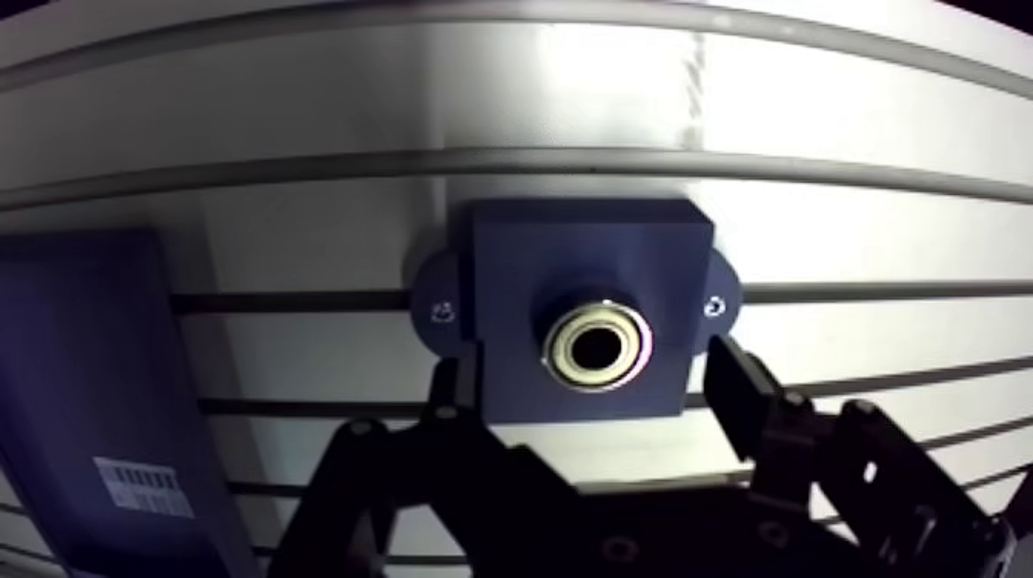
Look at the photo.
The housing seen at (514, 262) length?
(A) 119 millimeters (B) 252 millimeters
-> A
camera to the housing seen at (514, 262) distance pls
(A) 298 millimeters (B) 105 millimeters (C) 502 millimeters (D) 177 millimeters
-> D
